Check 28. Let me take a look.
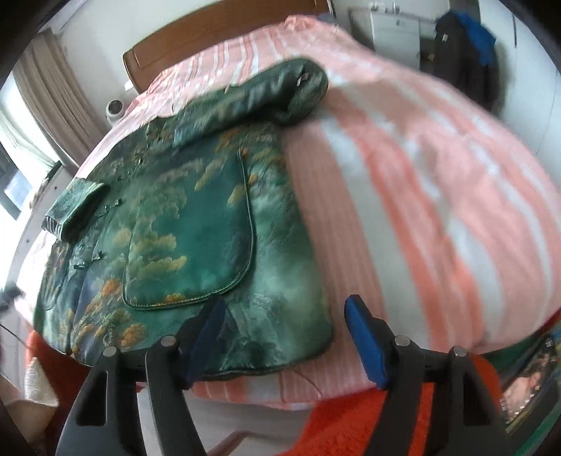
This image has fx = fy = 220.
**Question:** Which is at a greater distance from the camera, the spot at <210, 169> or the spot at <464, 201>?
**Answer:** The spot at <210, 169>.

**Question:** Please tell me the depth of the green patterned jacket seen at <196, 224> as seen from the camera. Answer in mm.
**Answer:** 192 mm.

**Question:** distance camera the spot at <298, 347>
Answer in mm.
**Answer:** 110 mm.

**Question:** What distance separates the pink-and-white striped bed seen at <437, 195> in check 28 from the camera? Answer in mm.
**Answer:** 168 mm.

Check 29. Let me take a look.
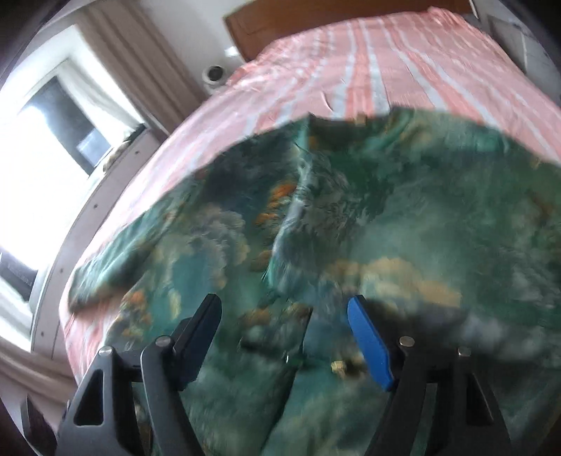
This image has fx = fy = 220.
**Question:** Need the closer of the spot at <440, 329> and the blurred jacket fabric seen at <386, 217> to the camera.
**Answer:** The spot at <440, 329>.

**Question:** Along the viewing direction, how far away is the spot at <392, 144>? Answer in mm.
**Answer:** 205 mm.

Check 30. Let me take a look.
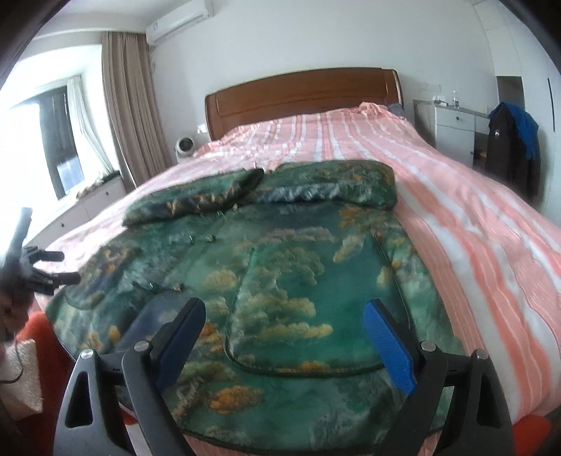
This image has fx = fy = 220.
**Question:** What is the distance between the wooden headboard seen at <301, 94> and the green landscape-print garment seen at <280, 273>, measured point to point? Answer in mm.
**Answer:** 2106 mm.

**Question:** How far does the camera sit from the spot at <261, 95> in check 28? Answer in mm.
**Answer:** 255 mm.

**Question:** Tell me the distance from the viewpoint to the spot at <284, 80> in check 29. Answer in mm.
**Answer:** 655 mm.

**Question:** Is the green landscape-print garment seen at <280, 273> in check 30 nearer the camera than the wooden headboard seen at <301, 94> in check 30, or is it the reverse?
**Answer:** The green landscape-print garment.

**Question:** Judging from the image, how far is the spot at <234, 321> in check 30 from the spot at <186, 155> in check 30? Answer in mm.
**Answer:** 2593 mm.

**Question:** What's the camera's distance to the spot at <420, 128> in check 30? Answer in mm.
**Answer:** 1525 mm.

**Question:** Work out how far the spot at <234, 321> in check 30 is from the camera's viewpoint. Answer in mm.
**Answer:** 171 mm.

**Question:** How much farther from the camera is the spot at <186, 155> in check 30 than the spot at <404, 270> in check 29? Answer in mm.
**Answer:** 2144 mm.

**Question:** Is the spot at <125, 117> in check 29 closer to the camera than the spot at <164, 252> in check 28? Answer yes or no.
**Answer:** No.

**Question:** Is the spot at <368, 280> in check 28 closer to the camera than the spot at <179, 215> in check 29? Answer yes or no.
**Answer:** Yes.

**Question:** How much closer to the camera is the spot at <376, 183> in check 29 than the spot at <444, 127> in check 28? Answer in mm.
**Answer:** 33 mm.

